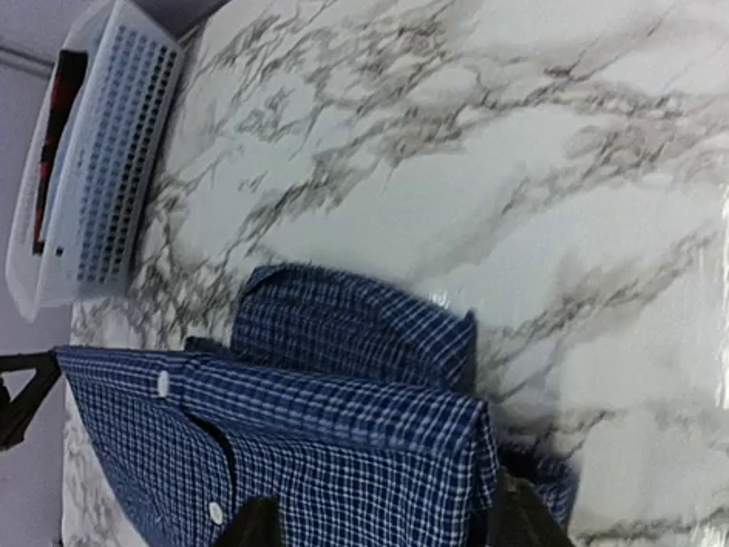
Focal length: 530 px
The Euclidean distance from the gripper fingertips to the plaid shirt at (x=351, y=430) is 8.7 cm.
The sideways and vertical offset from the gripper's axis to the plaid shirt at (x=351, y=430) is 0.6 cm left and 4.8 cm down.
